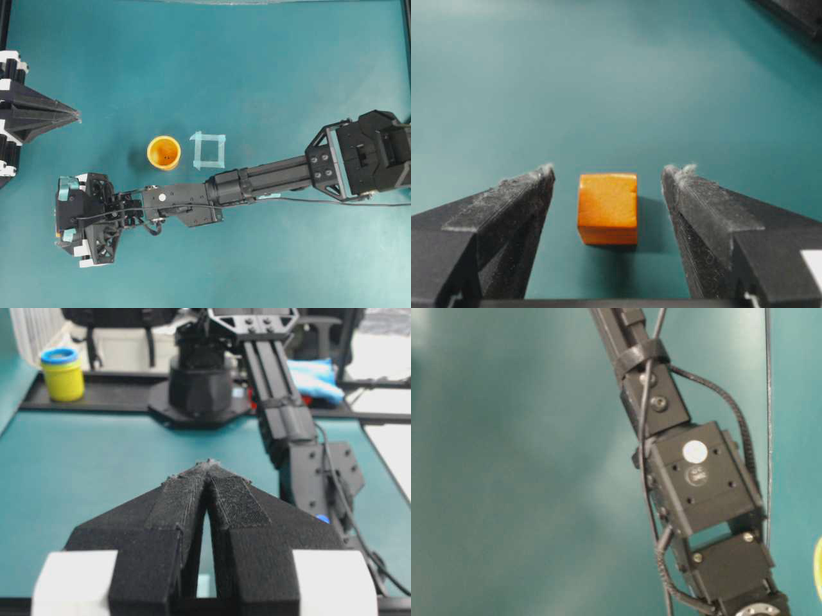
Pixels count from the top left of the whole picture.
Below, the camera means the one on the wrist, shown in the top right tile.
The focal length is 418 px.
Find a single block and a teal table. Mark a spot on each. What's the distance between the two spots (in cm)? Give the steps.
Single block: at (607, 209), depth ≈ 15.9 cm
Teal table: at (617, 78), depth ≈ 22.7 cm
Offset in the image plane ≈ 6.3 cm
Depth offset = 22.7 − 15.9 = 6.8 cm
Straight-line distance = √(offset in the image plane² + depth offset²) = √(6.3² + 6.8²) = 9.3 cm
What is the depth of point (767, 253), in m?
0.079
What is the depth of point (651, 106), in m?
0.217
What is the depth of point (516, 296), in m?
0.115
